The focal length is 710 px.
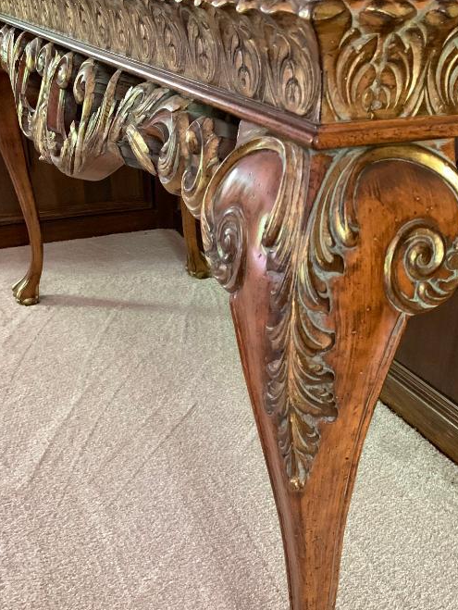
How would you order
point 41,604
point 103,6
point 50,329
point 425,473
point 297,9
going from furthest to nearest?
point 50,329 > point 425,473 > point 41,604 > point 103,6 > point 297,9

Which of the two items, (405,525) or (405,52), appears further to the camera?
(405,525)

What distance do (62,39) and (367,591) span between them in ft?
2.55

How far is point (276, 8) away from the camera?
1.26 ft

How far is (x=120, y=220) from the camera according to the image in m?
2.17

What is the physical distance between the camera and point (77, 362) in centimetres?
143

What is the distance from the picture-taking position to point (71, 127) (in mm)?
837

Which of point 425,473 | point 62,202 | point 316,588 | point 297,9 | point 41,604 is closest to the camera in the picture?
point 297,9

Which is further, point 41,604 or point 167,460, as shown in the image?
point 167,460

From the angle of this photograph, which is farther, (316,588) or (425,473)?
(425,473)

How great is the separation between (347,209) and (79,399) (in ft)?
3.26

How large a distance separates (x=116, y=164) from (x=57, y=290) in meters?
1.04

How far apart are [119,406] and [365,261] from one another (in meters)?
0.93

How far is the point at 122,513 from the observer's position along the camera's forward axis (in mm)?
1020

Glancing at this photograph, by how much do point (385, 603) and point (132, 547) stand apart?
1.13 ft

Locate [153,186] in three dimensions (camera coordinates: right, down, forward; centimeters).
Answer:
(-22, -35, 216)

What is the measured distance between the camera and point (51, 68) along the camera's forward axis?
3.02 ft

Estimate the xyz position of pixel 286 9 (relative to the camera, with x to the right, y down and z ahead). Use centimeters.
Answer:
(3, -15, 38)

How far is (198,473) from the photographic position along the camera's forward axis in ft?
3.61

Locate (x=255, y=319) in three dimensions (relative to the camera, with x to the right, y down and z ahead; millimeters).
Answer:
(18, 10, 458)

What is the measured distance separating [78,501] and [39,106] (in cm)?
55

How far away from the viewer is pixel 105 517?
3.32 feet

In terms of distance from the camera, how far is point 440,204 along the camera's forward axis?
424mm
